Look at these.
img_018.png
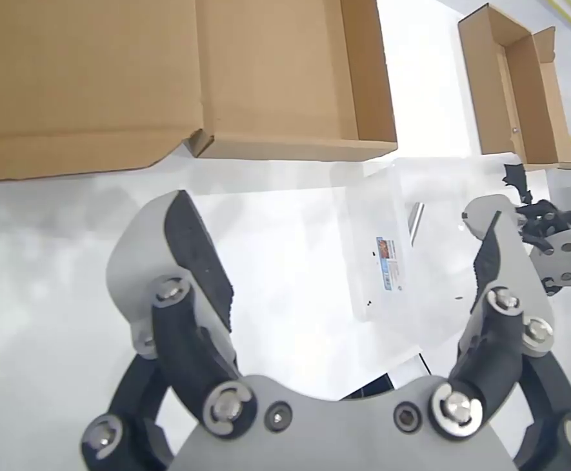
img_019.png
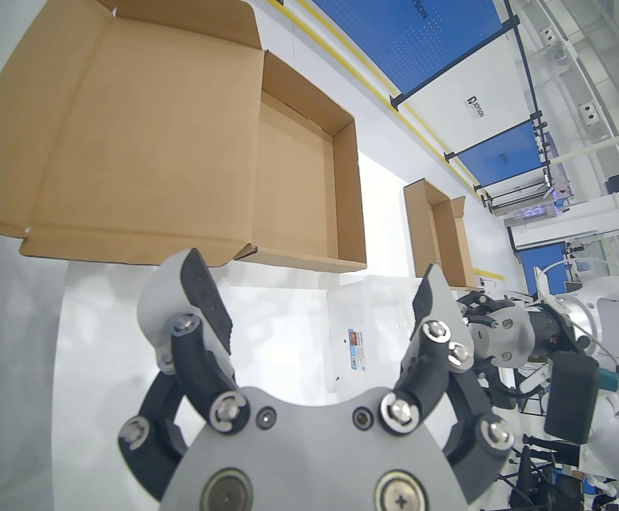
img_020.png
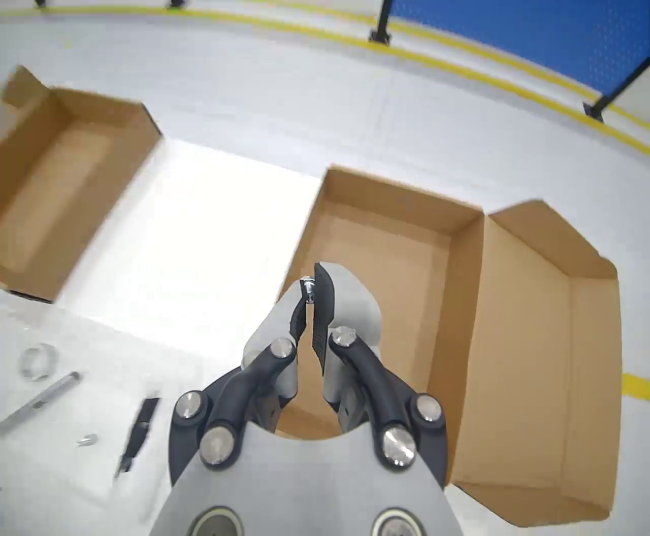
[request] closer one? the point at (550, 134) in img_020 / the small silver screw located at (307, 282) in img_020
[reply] The small silver screw located at (307, 282) in img_020.
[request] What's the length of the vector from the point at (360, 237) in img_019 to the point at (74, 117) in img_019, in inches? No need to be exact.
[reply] About 16 inches.
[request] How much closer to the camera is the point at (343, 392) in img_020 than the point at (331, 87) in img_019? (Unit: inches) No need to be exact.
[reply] 65 inches.
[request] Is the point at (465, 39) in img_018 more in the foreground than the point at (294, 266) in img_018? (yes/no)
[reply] No.
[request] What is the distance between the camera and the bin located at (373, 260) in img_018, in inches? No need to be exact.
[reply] About 14 inches.
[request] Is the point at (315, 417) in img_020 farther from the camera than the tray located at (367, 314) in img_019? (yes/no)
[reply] No.
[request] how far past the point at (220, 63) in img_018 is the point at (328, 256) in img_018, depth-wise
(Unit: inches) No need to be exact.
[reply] About 2 inches.
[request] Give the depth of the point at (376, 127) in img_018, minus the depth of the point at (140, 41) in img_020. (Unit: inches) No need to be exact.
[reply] -43 inches.
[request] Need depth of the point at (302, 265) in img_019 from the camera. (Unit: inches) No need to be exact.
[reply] About 14 inches.
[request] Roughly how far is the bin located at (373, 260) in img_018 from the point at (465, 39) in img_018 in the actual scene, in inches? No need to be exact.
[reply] About 21 inches.
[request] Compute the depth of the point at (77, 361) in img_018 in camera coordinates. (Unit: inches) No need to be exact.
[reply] About 10 inches.
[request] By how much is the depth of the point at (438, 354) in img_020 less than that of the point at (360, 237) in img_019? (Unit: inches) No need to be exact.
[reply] 5 inches.
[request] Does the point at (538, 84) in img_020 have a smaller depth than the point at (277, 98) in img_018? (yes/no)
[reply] No.
